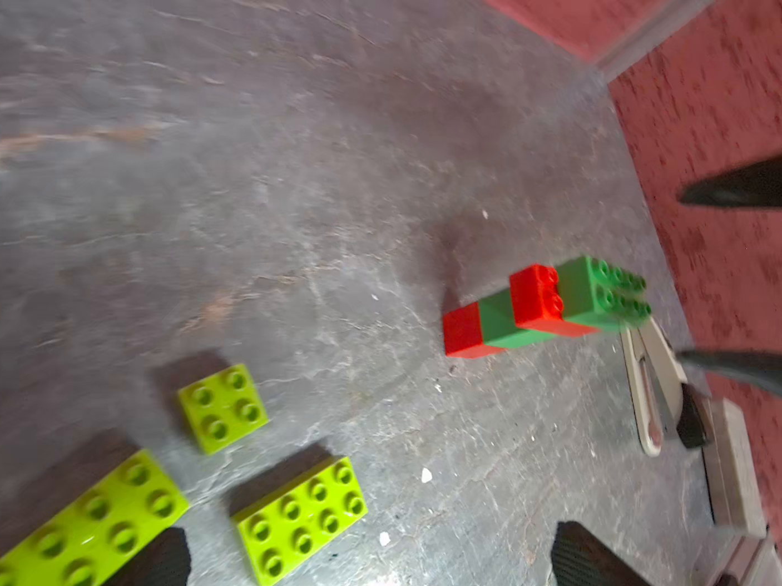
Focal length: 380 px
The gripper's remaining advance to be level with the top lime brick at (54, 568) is 0.9 inches.
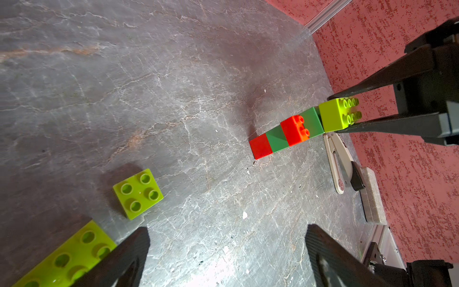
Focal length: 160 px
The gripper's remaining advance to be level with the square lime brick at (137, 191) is 1.9 inches.
